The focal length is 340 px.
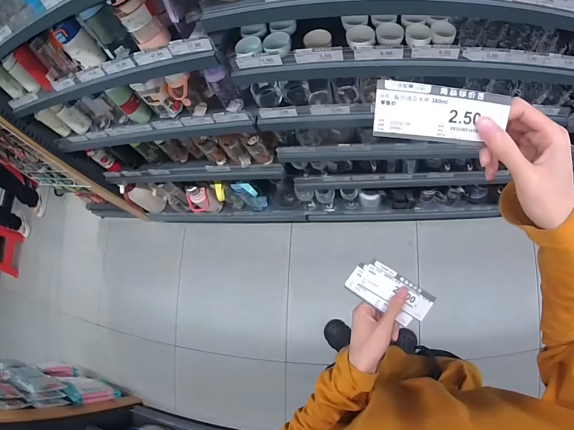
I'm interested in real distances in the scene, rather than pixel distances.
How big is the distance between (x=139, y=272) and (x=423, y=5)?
188.5 cm

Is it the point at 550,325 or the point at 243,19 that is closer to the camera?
the point at 550,325

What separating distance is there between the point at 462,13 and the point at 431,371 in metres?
0.765

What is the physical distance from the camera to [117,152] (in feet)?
3.999

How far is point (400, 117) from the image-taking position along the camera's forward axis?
0.220 m

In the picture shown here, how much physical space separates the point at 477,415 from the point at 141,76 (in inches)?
37.57

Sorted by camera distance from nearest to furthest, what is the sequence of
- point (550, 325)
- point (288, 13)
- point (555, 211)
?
point (555, 211) < point (550, 325) < point (288, 13)

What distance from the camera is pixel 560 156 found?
7.40 inches

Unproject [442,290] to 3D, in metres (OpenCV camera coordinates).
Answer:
(0.673, 0.348, 1.363)

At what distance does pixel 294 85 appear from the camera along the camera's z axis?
2.802 feet

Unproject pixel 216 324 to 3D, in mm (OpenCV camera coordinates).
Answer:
(-368, 552, 1627)

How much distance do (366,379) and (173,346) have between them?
5.038ft

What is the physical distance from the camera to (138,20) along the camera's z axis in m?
0.584

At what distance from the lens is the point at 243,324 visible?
1616 millimetres

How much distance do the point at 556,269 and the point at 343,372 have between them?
0.278 m

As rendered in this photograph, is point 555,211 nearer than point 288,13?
Yes

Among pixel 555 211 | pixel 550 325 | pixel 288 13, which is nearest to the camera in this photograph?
pixel 555 211

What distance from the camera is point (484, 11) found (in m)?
0.568

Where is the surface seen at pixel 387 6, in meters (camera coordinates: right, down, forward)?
(0.213, -0.469, 0.633)

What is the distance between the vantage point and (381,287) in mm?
429

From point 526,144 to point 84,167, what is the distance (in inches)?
62.50

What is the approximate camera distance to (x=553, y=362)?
0.282 metres
